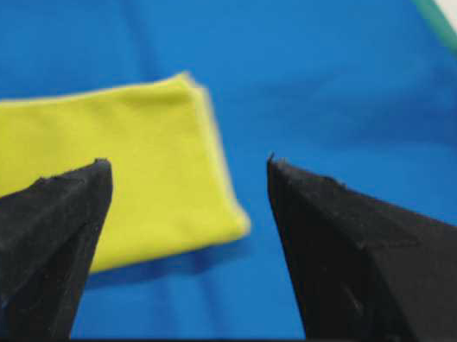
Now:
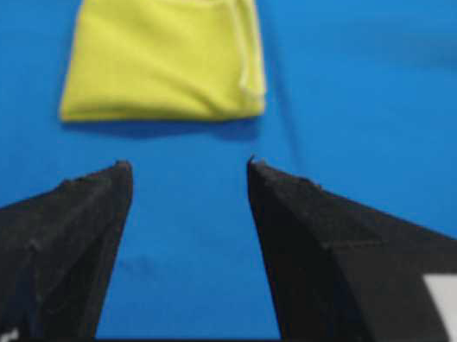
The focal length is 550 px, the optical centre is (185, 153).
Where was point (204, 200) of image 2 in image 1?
out of view
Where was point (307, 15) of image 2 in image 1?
[215, 92]
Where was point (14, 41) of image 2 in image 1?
out of view
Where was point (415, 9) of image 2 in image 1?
[341, 62]
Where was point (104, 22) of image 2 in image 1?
out of view
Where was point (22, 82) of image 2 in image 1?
out of view
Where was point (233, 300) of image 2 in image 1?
out of view
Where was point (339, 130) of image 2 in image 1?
[264, 266]
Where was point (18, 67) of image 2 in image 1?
out of view
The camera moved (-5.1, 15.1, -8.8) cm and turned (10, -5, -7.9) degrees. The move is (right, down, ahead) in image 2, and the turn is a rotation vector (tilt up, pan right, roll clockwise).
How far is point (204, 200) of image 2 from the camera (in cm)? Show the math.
Same point in image 1: out of view, so can't triangulate
Estimated depth ≈ 37.2 cm
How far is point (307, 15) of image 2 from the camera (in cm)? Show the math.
Same point in image 1: (215, 92)
Lens distortion: small
Without the rotation = (215, 92) rotated by (-10, 5, 7.9) degrees = (265, 196)
Disparity in y = 196 − 15 = 181 px
Pixels from centre = 196 − 153 = 43 px
Depth = (focal length × move down − pixels from centre × move ahead) ÷ disparity = (550 × 15.1 − 43 × (-8.8)) ÷ 181 = (8305 − (-378.4)) ÷ 181 = 8683.4 ÷ 181 = 48.0 cm
